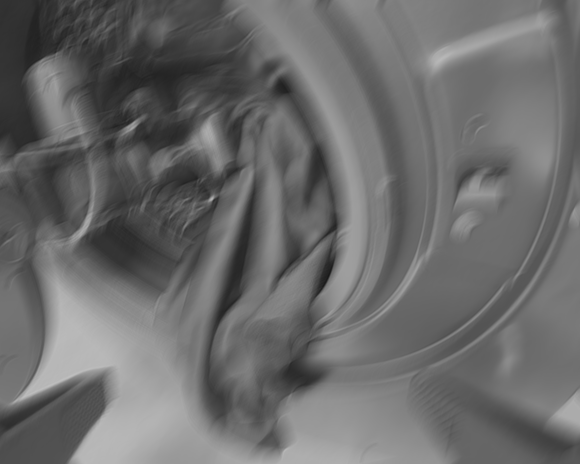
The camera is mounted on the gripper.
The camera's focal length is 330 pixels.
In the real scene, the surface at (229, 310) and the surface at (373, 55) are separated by 191 mm, point to point.
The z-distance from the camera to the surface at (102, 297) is 351 mm.
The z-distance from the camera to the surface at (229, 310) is 234 mm.
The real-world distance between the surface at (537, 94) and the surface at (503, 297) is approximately 98 mm.
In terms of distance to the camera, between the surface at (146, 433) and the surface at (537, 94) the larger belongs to the surface at (146, 433).
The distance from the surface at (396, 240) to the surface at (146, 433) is 595 mm.
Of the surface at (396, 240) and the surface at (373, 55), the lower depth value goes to the surface at (373, 55).
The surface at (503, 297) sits 145 mm from the camera.
